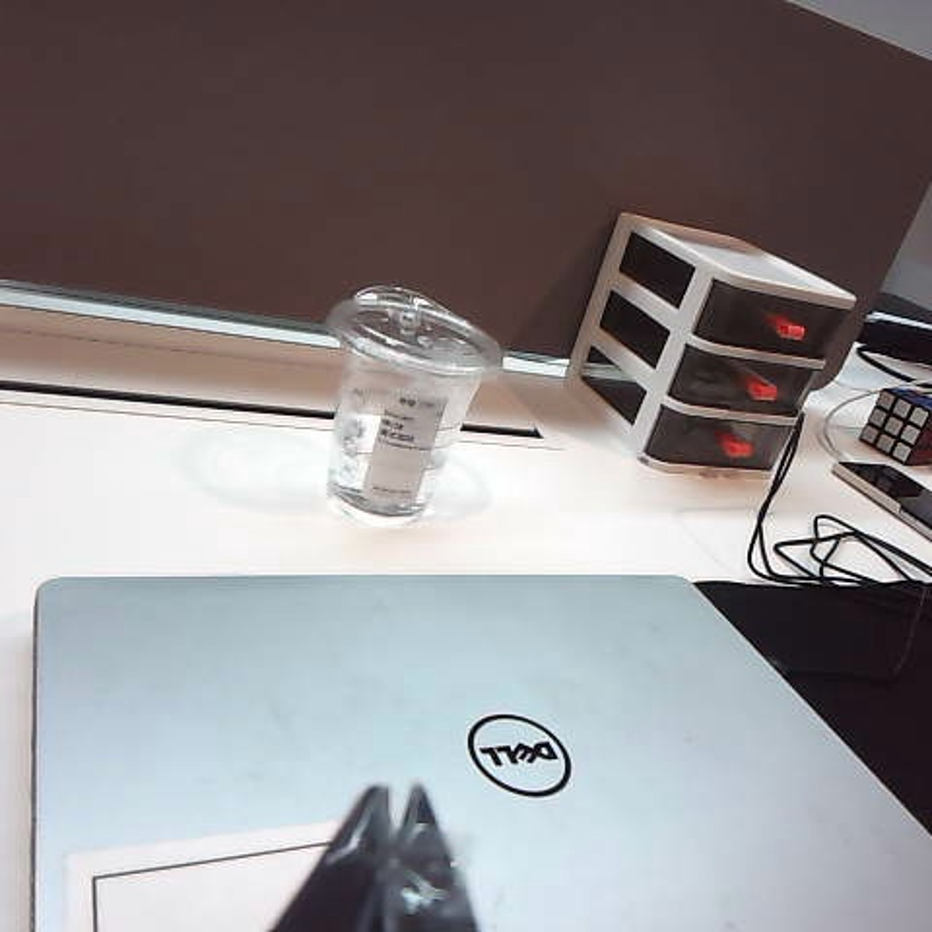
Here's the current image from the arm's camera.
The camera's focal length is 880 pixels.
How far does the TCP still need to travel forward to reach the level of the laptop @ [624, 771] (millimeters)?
175 mm
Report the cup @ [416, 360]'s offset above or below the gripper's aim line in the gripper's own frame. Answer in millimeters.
Down by 85 mm
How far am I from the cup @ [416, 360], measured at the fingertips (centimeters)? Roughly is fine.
35 cm
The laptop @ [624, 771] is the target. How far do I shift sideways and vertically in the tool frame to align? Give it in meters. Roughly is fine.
Right by 0.06 m, down by 0.19 m
